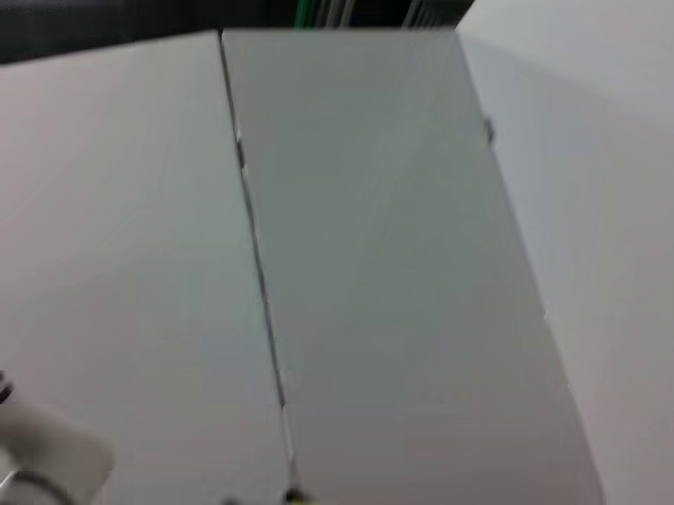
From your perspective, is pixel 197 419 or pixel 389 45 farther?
pixel 389 45

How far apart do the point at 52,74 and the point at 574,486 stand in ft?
3.080

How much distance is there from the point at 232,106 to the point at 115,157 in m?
0.187

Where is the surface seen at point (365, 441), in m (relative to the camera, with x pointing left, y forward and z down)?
(-0.028, 0.810, 0.236)

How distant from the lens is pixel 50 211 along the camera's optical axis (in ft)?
2.878

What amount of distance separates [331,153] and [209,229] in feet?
0.731

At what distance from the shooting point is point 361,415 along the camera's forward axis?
0.821 meters

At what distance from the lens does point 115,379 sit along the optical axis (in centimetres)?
79.9

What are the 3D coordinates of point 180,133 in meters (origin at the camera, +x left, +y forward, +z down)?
(0.241, 0.943, -0.181)

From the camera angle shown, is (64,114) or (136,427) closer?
(136,427)

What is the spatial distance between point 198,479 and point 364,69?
0.671 meters

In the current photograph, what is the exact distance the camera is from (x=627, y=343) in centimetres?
79.7

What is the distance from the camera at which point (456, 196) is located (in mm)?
981

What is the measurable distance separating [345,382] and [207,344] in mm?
186

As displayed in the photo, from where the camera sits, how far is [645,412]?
780mm

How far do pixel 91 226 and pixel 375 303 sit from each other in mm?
402

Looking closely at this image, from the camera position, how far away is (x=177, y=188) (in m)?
0.907

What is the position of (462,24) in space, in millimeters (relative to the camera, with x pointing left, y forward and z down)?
(-204, 1103, -398)

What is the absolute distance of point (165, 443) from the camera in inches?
30.52

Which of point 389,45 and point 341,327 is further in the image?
point 389,45

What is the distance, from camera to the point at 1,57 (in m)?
3.021
